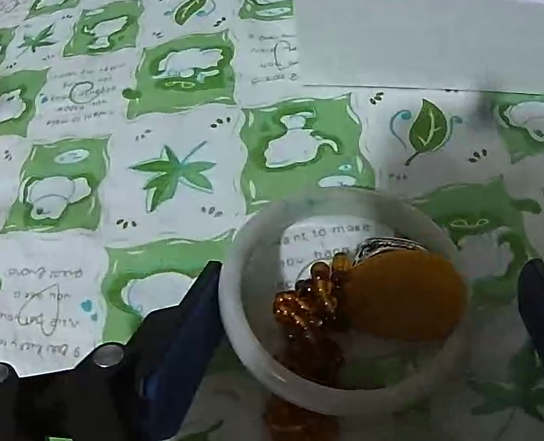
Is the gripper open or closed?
Open
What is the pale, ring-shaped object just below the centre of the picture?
A bangle
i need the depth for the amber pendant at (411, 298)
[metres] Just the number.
0.105
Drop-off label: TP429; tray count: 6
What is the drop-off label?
The drop-off label is TP429.
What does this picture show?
Between the dark fingers of a gripper, a pale bangle surrounds an amber-coloured oval piece and brown beads on a green and white patterned cloth.
